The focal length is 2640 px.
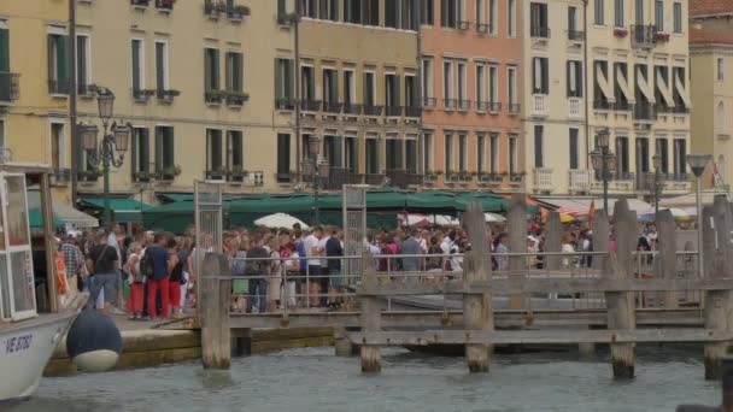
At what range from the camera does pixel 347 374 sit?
34.3 metres

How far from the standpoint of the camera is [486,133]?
79.7 metres

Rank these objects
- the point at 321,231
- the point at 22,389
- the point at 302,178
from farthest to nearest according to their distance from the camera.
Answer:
the point at 302,178 > the point at 321,231 > the point at 22,389

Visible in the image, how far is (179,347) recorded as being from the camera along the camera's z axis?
35.1 metres

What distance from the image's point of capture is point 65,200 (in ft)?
189

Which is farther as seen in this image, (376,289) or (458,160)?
(458,160)

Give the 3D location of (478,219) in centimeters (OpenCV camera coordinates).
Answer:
(139, 17, 3284)

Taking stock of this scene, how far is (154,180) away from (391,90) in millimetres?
13330

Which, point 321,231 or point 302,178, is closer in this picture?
point 321,231

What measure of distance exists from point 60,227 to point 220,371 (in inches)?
633

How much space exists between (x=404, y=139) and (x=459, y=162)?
4102mm

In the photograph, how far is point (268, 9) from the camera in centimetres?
6769

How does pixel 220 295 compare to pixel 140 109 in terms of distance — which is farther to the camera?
pixel 140 109

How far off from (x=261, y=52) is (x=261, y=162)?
9.27 ft

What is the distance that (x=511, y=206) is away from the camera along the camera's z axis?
121 feet

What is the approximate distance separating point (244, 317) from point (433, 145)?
1658 inches

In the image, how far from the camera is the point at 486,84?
7988 centimetres

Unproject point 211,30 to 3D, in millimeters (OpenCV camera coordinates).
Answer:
(-3846, -4355, 65500)

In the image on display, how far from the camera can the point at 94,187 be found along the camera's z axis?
59.5 meters

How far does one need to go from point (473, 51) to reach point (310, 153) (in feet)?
49.7

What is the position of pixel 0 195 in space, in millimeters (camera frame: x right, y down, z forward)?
(-3833, -107, 27641)

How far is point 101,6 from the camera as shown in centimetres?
6075

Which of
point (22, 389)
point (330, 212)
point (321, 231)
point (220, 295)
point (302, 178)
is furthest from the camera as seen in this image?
point (302, 178)
